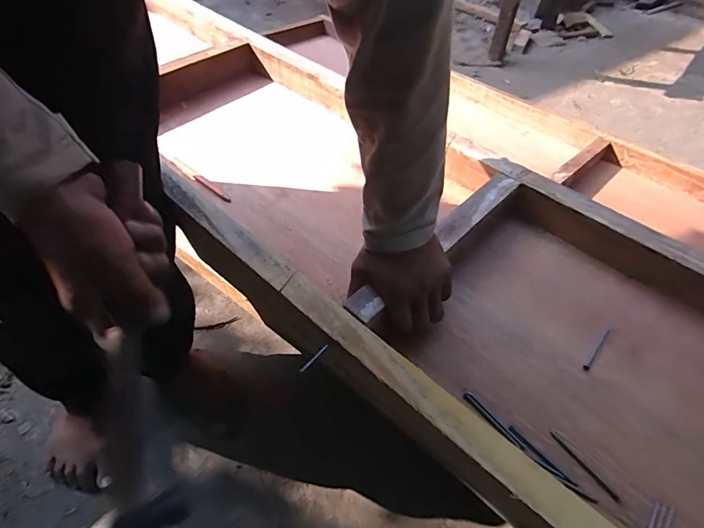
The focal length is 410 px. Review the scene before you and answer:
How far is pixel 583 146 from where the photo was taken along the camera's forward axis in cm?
119.2

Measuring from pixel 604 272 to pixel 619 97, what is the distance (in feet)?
5.08

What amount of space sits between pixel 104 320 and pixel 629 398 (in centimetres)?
52.3

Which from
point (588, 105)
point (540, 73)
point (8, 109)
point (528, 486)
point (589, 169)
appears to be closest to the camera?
point (8, 109)

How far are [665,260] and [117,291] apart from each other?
60.2 cm

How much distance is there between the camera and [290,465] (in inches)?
28.04

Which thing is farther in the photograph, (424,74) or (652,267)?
(652,267)

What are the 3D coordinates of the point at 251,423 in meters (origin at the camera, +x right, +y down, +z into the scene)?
(-0.181, 0.287, 0.739)

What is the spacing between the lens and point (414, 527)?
2.179ft

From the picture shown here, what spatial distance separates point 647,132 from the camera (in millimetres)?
1612

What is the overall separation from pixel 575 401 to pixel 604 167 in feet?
3.19

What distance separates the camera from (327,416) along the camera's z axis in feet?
2.52

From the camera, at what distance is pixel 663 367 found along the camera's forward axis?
0.46m

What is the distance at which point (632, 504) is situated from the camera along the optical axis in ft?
1.28

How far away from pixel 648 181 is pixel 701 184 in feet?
0.42

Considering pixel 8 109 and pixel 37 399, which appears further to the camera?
pixel 37 399

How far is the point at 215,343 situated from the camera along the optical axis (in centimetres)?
86.1

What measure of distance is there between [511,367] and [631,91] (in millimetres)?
1815

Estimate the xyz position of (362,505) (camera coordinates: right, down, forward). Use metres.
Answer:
(0.018, 0.403, 0.685)

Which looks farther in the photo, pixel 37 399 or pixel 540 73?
pixel 540 73

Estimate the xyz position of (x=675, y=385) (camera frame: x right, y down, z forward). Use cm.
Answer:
(35.7, 13.4, 45.3)

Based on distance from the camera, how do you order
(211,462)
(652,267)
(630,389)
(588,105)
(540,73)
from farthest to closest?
1. (540,73)
2. (588,105)
3. (211,462)
4. (652,267)
5. (630,389)

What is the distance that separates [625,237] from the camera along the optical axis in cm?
53.0
